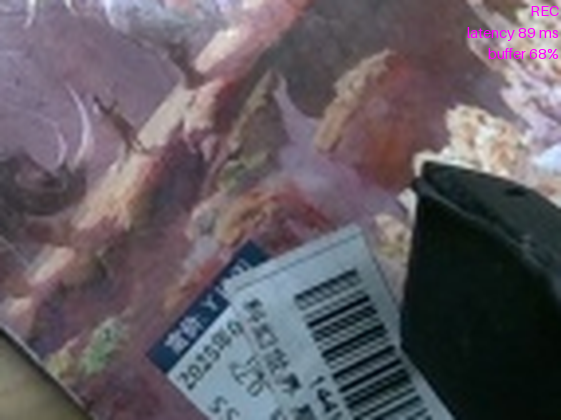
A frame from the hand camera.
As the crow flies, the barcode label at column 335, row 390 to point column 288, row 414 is 7 millimeters.
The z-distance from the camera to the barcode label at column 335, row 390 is 113 millimeters.
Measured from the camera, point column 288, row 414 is 111 millimeters away.
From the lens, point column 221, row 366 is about 110 millimeters away.
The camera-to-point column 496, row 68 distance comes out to 130 millimeters.
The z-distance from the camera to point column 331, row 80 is 123 millimeters.
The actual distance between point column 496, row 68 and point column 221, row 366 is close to 58 millimeters.
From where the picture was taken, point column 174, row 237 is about 112 millimeters away.
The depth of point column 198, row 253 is 112 millimeters.
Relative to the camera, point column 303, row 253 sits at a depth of 116 millimeters.
